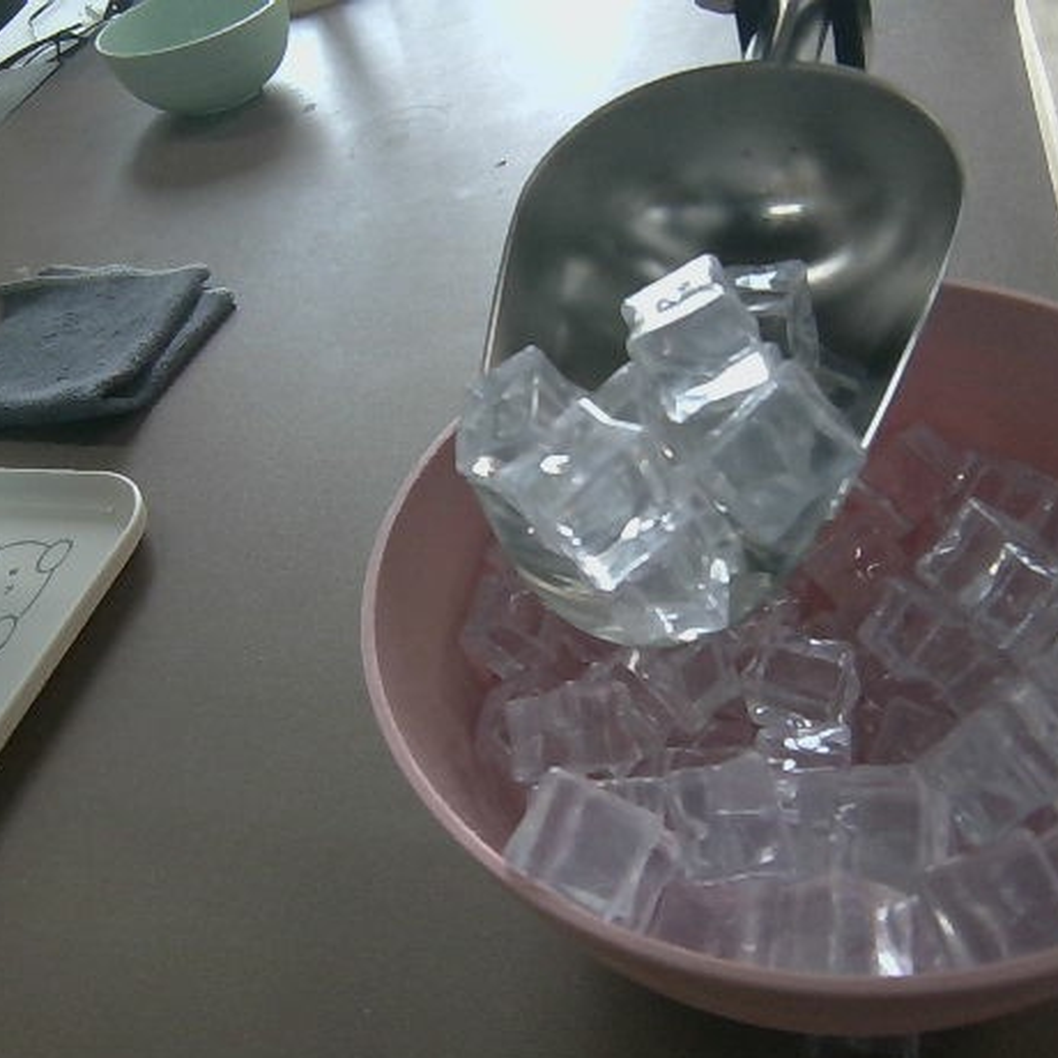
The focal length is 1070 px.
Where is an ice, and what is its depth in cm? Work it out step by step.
Position in the image: (589, 845)
Edge pixels: (526, 815), (664, 884)
Size in pixels = sqrt((664 - 526)^2 + (884 - 815)^2) = 154 px
Actual size ≈ 3.0 cm
Depth = focal length * actual size / size in pixels = 1070 * 3.0 / 154 = 20.8 cm
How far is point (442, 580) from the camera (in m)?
0.275
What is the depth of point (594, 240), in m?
0.261
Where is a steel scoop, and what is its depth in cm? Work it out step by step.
Position in the image: (773, 159)
Edge pixels: (544, 160), (952, 235)
Size in pixels = sqrt((952 - 544)^2 + (235 - 160)^2) = 415 px
Actual size ≈ 9.4 cm
Depth = focal length * actual size / size in pixels = 1070 * 9.4 / 415 = 24.2 cm
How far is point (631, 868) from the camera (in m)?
0.208
